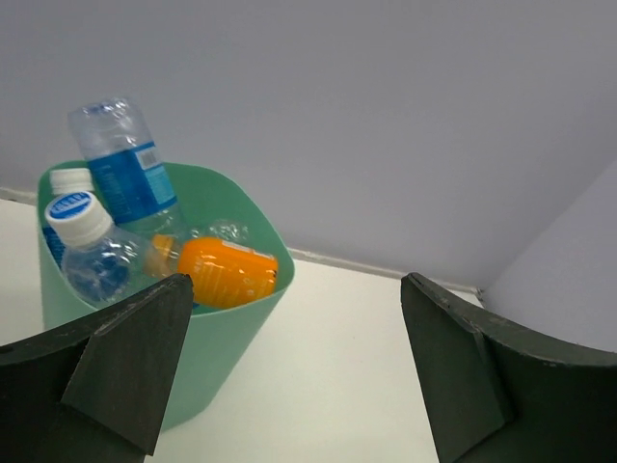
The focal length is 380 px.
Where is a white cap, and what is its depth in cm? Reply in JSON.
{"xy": [80, 221], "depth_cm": 22.4}
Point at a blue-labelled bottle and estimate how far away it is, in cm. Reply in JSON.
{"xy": [110, 130], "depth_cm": 33.4}
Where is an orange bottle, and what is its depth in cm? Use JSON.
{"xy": [232, 275], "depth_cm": 33.2}
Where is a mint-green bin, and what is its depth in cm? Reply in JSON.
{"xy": [219, 335], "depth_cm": 32.1}
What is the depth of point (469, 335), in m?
0.086
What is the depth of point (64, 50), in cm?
52.8
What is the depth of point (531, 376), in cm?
6.3
